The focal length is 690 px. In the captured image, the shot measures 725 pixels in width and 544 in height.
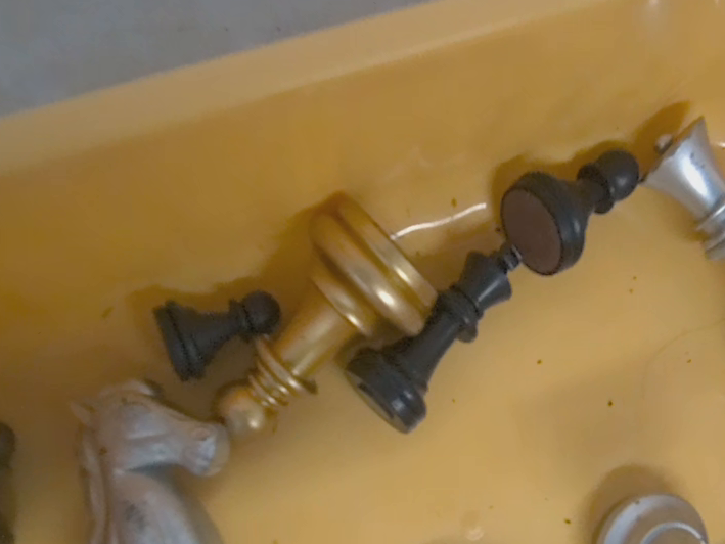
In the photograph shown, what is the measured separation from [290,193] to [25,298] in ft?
0.161

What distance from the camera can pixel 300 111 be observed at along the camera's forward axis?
0.099 metres

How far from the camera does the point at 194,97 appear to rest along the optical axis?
92 millimetres

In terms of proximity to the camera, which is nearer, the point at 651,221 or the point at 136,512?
the point at 136,512

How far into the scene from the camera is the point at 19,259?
0.368 ft

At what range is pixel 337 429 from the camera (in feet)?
0.493

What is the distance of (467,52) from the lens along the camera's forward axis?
0.099 metres

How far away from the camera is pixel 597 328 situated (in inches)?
6.24

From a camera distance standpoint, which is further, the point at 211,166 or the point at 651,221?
the point at 651,221

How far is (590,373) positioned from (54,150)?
118 mm

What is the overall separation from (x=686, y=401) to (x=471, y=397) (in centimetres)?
5.5

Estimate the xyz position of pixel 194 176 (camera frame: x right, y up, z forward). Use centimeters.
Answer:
(-2.3, 1.2, 10.7)

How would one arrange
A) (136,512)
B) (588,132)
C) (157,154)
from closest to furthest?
(157,154) → (136,512) → (588,132)

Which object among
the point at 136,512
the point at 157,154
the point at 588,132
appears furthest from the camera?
the point at 588,132

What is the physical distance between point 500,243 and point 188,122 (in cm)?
8.3

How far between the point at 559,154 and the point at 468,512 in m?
0.079

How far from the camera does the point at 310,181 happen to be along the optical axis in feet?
0.412

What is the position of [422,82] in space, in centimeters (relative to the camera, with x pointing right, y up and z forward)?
(0.9, 2.4, 10.3)

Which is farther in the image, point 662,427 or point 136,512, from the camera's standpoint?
point 662,427

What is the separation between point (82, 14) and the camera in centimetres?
15.7

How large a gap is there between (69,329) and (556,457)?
10.8 cm

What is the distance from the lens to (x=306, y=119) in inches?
4.03

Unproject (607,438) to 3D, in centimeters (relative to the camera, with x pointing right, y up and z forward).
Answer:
(6.0, -3.8, 15.6)
